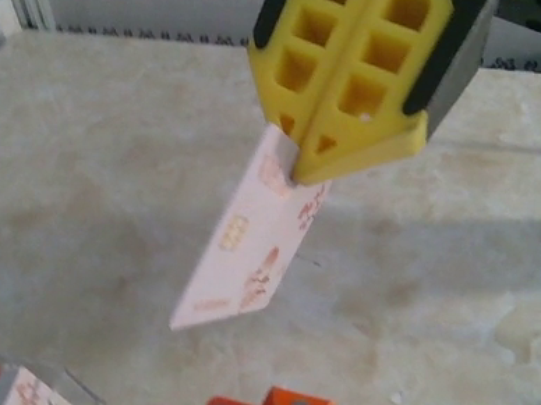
[request] What distance separates the pale pink card near [251, 242] from the camera? Reply in plain English.
[reply] The depth of the pale pink card near [251, 242] is 0.15 metres.
[request] Find the distance between the spot at pixel [487, 326] and the camera. Reply in plain English.
[reply] The camera is separated from the spot at pixel [487, 326] by 0.39 metres.
[request] How far is the spot at pixel [338, 356] from the pale pink card near [251, 242]? Reply in plain English.
[reply] The pale pink card near [251, 242] lies at a distance from the spot at pixel [338, 356] of about 0.25 metres.
[request] distance camera the spot at pixel [292, 350]
Reply in plain English.
[reply] From the viewpoint of this photo, the spot at pixel [292, 350] is 0.38 metres away.
[request] For the spot at pixel [64, 100] and the spot at pixel [193, 212], which is farther from the camera? Reply in plain English.
[reply] For the spot at pixel [64, 100] versus the spot at pixel [193, 212], the deeper object is the spot at pixel [64, 100].
